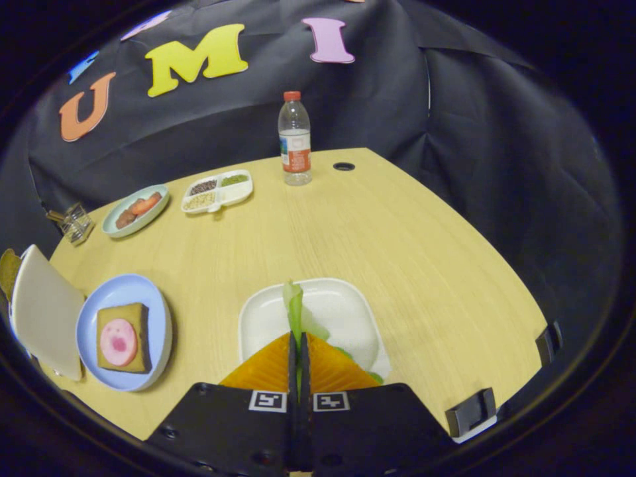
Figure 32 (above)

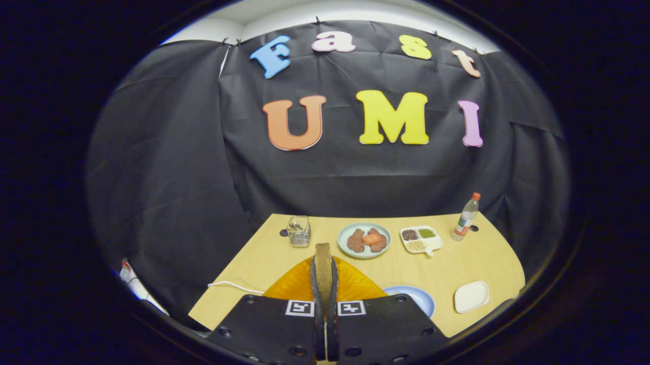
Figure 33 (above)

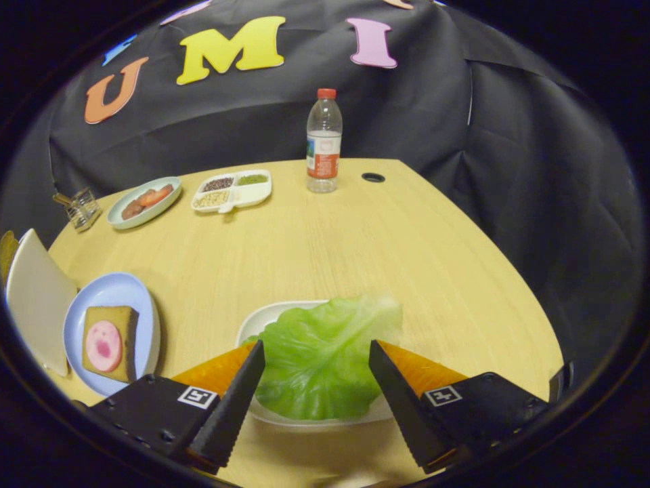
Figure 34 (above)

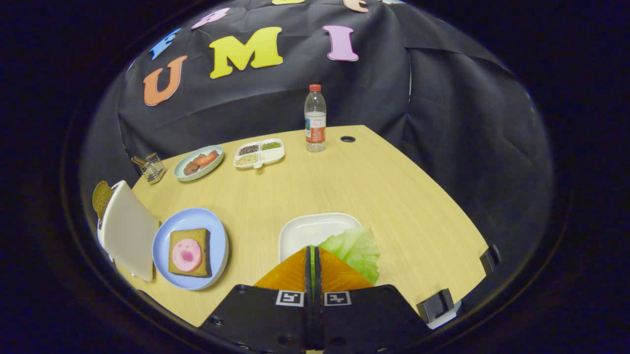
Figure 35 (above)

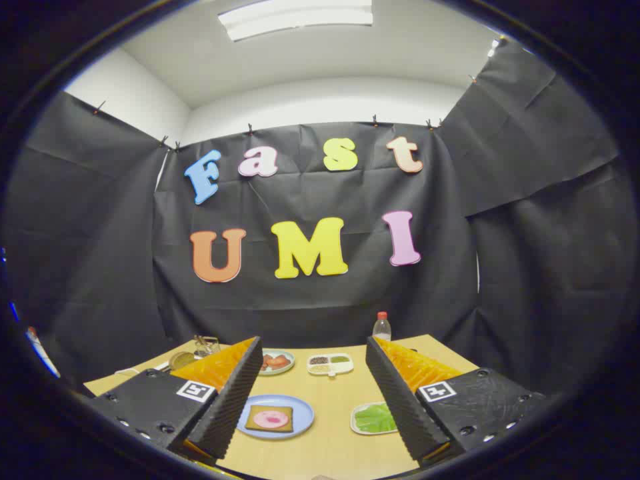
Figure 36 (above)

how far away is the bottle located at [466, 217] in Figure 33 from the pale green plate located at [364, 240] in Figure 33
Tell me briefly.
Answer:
Just about 41.6cm.
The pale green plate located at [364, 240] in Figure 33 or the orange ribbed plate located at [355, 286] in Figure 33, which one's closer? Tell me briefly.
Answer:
The orange ribbed plate is the nearer one.
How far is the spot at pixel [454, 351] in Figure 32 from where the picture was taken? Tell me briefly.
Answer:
I'd estimate 17.0cm.
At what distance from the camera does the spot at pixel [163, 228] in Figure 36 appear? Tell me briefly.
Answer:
The camera is 100.8cm from the spot at pixel [163, 228] in Figure 36.
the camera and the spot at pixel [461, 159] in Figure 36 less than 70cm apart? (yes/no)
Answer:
no
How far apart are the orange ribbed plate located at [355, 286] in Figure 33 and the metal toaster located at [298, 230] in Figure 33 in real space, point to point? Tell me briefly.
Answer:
roughly 46.5cm
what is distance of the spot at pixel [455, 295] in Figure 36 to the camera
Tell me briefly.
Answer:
92.1cm or so.
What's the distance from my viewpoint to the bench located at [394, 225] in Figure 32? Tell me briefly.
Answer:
That's 34.6cm.
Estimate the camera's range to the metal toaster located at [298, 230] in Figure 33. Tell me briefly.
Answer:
It's 52.6cm away.
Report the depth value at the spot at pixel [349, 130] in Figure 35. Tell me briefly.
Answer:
Its depth is about 65.7cm.
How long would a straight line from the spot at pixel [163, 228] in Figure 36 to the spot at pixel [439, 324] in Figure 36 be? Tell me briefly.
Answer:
That's roughly 166.1cm.
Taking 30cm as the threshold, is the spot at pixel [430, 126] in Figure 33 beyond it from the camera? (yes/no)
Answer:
yes
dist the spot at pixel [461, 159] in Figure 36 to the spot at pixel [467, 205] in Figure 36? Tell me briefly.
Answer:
31.8cm or so.
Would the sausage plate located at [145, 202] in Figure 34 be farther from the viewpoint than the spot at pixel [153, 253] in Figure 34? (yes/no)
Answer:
yes
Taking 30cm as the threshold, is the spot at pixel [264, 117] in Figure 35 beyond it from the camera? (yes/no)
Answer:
yes
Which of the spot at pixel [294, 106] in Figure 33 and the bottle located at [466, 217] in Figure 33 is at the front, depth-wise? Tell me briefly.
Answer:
It's the bottle located at [466, 217] in Figure 33.
